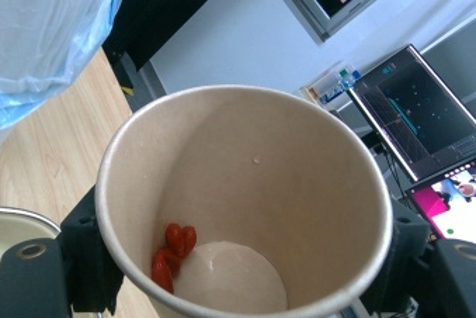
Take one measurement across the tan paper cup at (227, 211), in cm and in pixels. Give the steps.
Real size ≈ 6.6 cm
Edge pixels: (97, 211), (391, 211)
Apparent size = 391 − 97 = 294 px
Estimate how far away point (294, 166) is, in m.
0.104
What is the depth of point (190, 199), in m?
0.133
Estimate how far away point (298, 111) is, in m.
0.093
